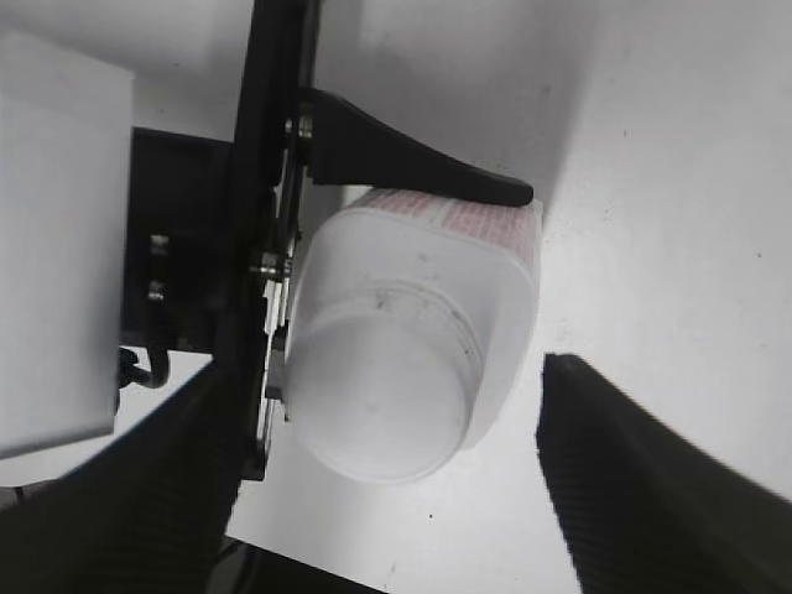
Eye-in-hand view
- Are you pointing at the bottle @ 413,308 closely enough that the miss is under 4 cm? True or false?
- True.
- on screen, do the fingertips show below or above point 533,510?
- Above.
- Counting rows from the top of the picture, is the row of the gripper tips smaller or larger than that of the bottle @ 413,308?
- Larger.
